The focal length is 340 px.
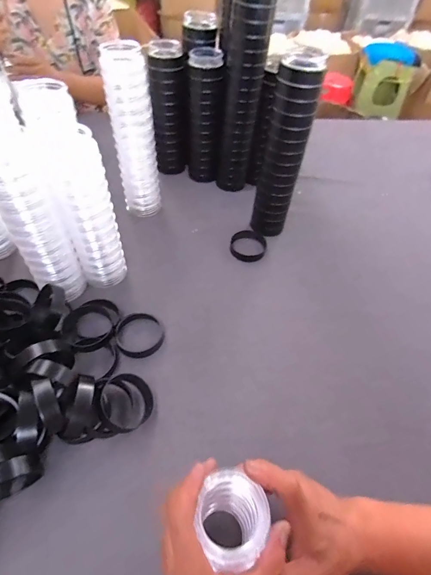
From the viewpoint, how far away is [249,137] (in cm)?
67.4

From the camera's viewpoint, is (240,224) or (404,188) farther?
(404,188)

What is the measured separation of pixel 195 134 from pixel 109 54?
23.6 centimetres

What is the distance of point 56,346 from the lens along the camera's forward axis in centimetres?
41.2

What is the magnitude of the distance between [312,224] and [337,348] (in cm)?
27.2

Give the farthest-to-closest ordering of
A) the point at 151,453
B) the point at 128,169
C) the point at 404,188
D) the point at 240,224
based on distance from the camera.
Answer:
1. the point at 404,188
2. the point at 240,224
3. the point at 128,169
4. the point at 151,453

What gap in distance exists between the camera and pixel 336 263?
604mm

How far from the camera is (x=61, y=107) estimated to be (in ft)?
1.498

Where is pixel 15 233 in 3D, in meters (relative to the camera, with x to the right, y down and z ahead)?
(-0.259, -0.071, 0.436)

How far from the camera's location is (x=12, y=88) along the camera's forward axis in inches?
16.61

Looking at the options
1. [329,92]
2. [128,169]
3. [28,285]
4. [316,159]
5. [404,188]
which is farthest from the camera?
[329,92]

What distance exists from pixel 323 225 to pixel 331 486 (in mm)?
458

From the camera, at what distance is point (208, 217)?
0.702 metres

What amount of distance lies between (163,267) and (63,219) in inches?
7.33

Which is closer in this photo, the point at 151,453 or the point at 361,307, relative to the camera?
the point at 151,453

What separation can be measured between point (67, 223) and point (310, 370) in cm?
40.2

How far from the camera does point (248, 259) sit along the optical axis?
0.618 meters

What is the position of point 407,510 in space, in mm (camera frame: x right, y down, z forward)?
(186, 215, 325)

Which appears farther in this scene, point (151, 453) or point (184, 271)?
point (184, 271)

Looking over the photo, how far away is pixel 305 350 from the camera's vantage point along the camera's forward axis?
1.650 ft

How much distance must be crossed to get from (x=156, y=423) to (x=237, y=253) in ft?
1.066

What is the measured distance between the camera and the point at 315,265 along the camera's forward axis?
60.3cm

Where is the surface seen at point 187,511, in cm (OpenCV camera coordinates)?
(-2.1, 16.9, 25.3)
